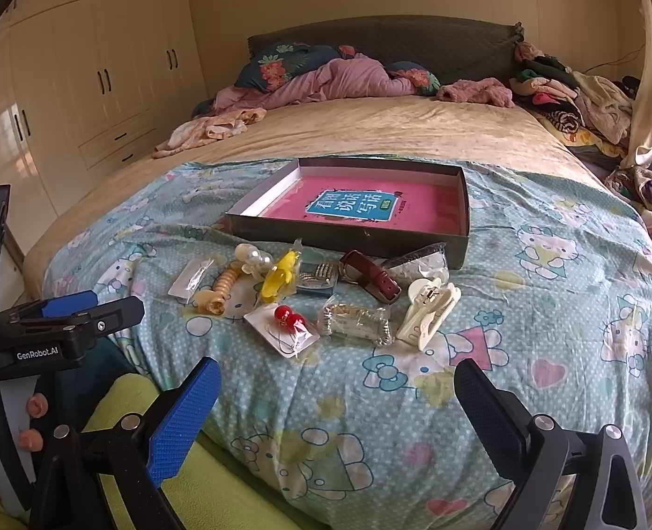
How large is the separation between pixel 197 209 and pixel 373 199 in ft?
1.07

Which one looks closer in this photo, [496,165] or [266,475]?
[266,475]

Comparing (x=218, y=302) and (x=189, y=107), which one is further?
(x=189, y=107)

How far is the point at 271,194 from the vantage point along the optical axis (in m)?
0.46

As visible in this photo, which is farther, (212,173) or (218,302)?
(212,173)

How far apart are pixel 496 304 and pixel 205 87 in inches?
130.28

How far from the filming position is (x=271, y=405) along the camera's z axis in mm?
215

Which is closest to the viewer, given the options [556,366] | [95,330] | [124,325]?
[95,330]

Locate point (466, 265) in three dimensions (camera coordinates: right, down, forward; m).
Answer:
(0.153, 0.000, 0.289)

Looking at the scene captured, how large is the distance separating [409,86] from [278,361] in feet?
5.32

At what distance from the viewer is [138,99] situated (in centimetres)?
178.9

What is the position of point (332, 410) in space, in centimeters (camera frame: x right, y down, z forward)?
(0.5, 11.2, 20.3)

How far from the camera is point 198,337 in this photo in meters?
0.27

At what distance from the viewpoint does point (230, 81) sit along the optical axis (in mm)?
2366

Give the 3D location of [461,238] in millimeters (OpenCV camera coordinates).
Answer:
(135, -28, 265)

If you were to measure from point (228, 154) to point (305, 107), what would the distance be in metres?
0.75

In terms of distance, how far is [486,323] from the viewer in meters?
0.23

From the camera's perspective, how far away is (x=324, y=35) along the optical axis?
1.70 meters

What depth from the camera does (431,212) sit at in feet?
1.23

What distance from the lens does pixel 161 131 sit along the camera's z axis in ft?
7.03

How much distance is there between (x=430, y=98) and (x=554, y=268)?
141.0 cm

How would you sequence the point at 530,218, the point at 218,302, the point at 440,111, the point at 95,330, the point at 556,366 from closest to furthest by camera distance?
the point at 95,330
the point at 556,366
the point at 218,302
the point at 530,218
the point at 440,111

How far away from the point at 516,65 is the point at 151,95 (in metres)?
2.92
